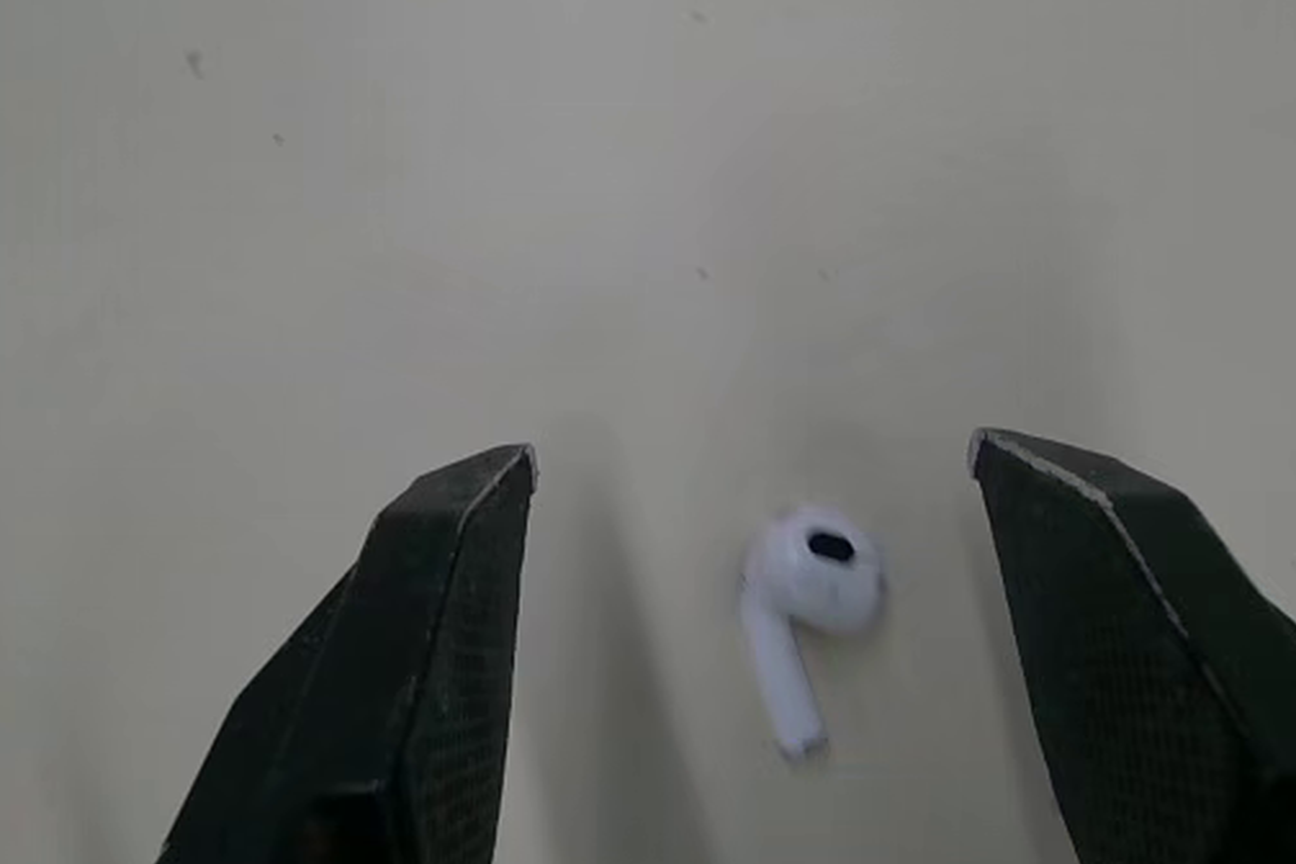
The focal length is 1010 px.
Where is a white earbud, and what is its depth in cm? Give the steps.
Pixel: (813, 574)
Opposite edges: (780, 747), (827, 510)
Span in the image = √((827 − 780)² + (747 − 510)²) = 242 px
Real span ≈ 2.8 cm
Distance = focal length × real span ÷ span in the image = 1010 × 2.8 ÷ 242 = 11.7 cm
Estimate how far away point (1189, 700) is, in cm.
6.4
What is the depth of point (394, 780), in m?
0.060
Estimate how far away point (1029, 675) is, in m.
0.092
